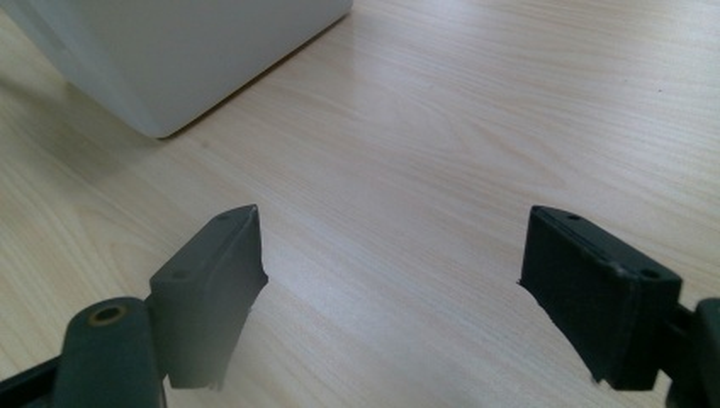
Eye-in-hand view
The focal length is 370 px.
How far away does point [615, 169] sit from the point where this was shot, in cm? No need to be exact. The depth is 21 centimetres.
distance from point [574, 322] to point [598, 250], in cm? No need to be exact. They're about 2 centimetres apart.
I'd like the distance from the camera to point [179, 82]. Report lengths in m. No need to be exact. Its depth is about 0.23 metres.
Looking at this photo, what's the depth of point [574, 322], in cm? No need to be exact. Point [574, 322] sits about 8 centimetres away.
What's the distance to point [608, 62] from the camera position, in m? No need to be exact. Roughly 0.27 metres from the viewpoint.
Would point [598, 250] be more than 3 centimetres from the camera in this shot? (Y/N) Y.
